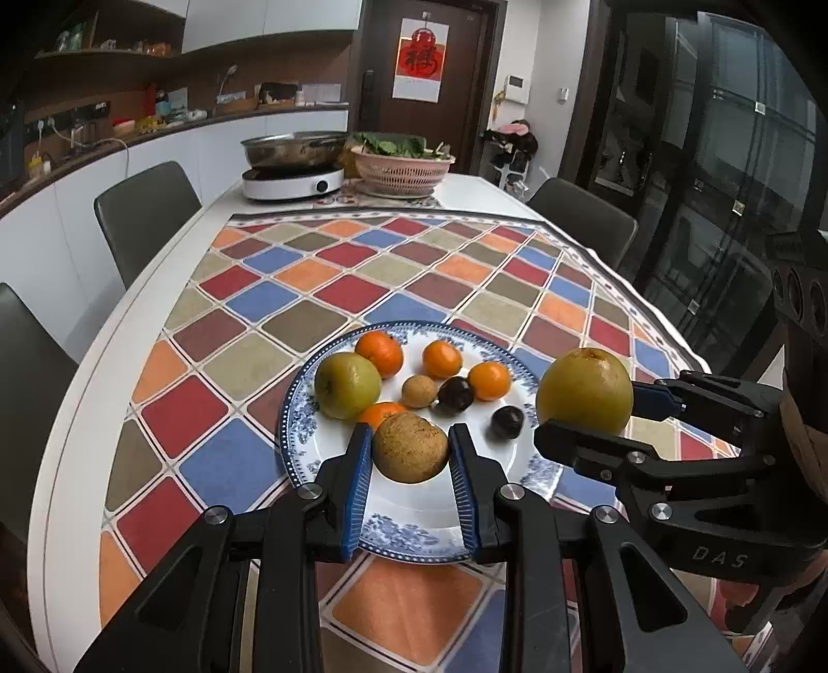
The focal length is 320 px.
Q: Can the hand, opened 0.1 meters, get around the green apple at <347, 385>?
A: yes
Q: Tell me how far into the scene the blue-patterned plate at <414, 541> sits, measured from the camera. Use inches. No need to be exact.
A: 6 inches
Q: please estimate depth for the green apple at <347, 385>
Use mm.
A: 209 millimeters
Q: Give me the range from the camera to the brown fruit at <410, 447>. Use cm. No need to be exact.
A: 10 centimeters
